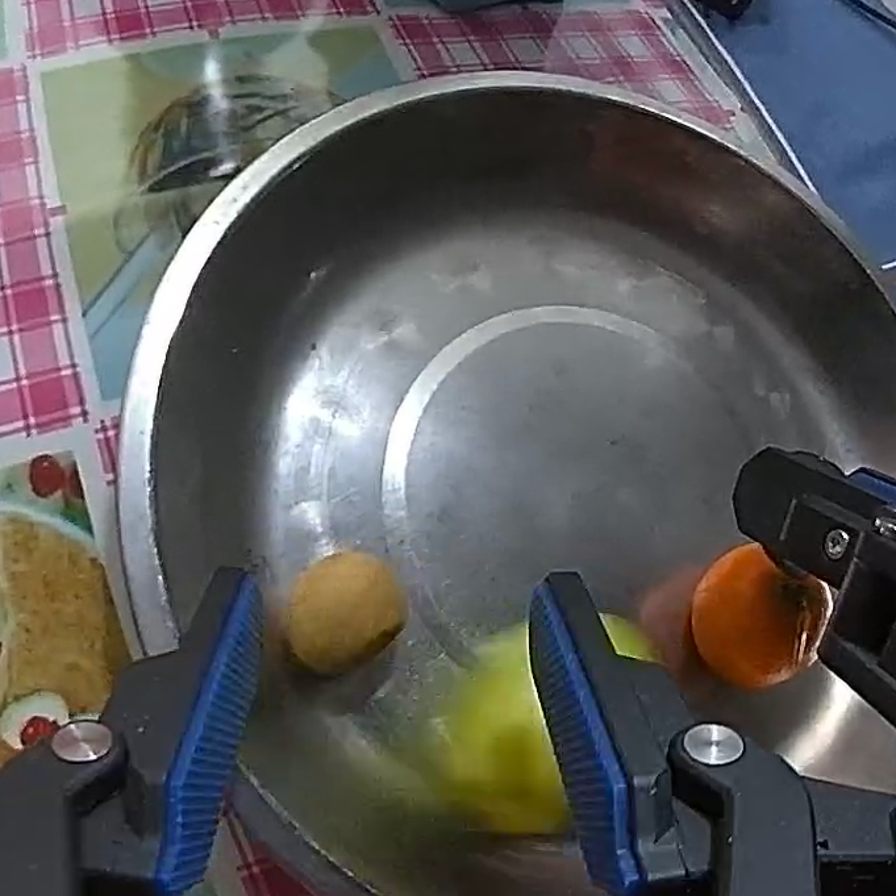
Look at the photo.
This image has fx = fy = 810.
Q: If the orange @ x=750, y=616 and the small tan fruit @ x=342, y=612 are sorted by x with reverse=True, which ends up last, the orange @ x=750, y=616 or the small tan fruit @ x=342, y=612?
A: The small tan fruit
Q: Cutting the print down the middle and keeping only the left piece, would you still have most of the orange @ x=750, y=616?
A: No
